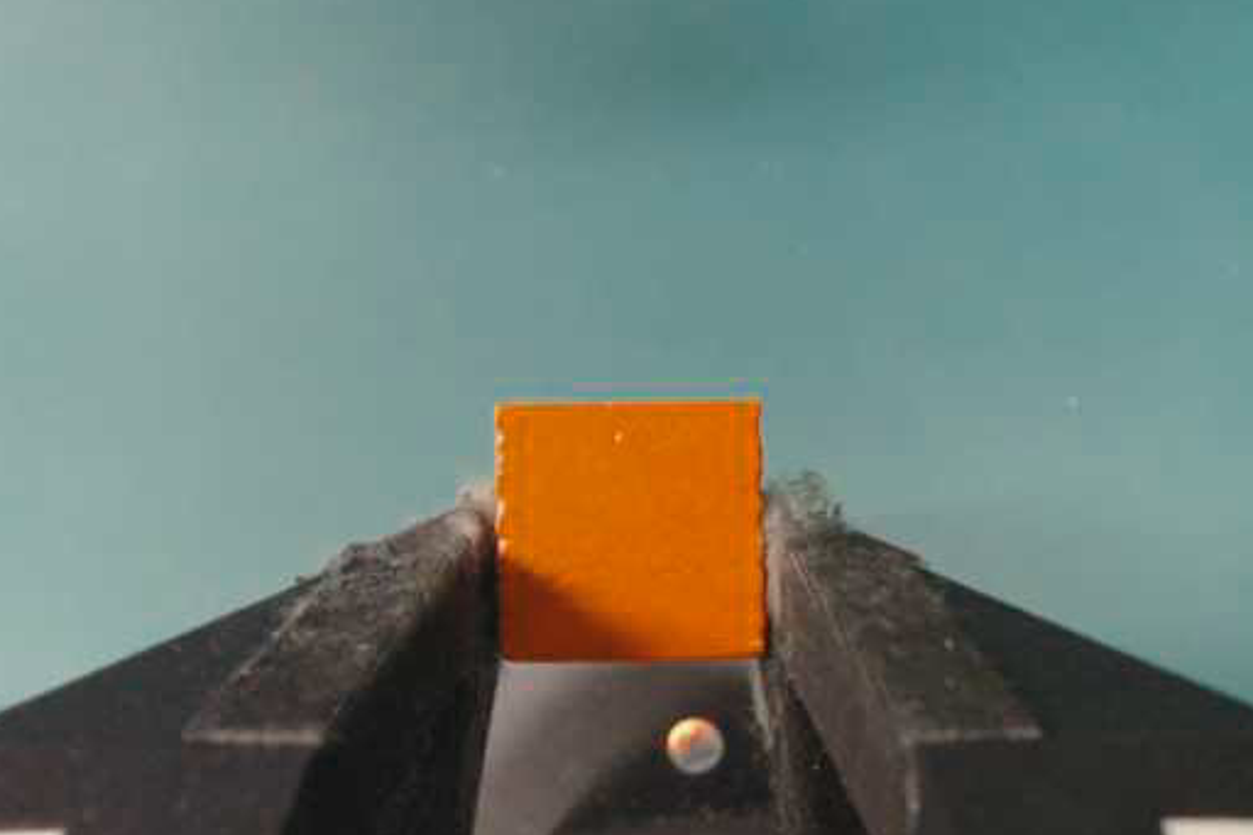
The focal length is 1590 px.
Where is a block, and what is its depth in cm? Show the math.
Position in the image: (630, 510)
Edge pixels: (498, 534), (762, 528)
Span in pixels = √((762 - 498)² + (534 - 528)²) = 264 px
Actual span ≈ 2.5 cm
Depth = focal length × actual span / span in pixels = 1590 × 2.5 / 264 = 15.1 cm
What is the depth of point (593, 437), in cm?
15.1
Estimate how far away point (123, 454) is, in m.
0.32
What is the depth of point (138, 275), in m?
0.32
